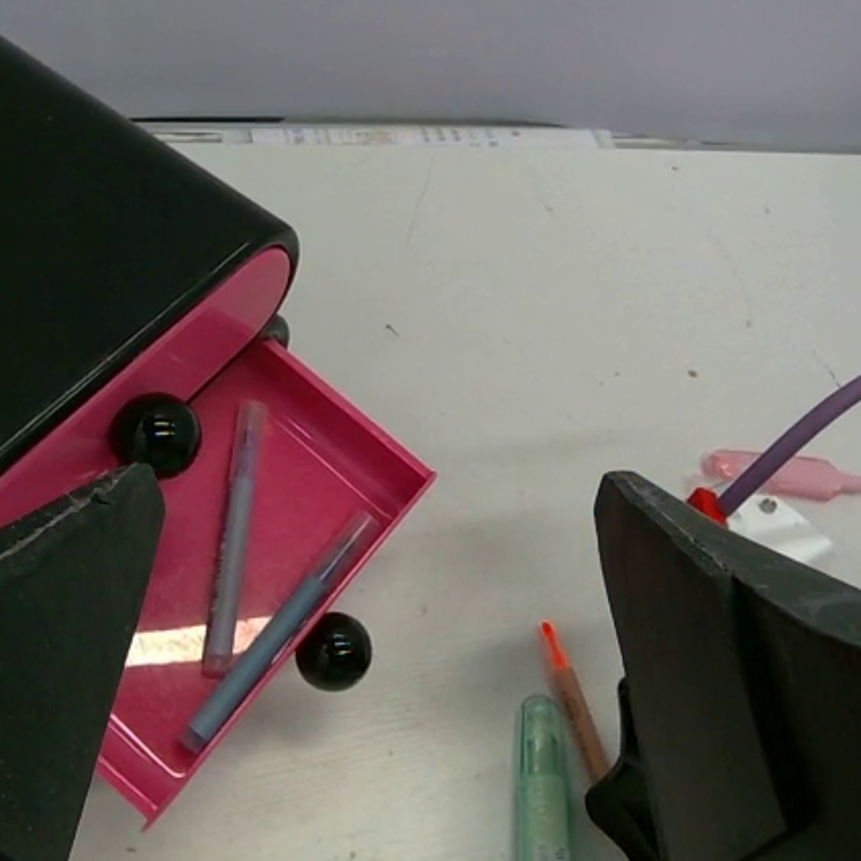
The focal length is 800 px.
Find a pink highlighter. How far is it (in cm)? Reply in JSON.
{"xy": [806, 476], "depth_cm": 49.8}
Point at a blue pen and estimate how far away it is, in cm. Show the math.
Pixel: (284, 625)
Edge pixels: (186, 746), (372, 516)
Size in the image = √((372 − 186)² + (746 − 516)²) = 296 px
True size ≈ 11.8 cm
Depth = focal length × true size / size in the image = 800 × 11.8 / 296 = 31.9 cm
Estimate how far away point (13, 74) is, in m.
0.307
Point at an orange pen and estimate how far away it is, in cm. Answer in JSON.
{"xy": [566, 684], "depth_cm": 40.6}
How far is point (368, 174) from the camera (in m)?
0.579
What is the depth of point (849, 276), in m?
0.621
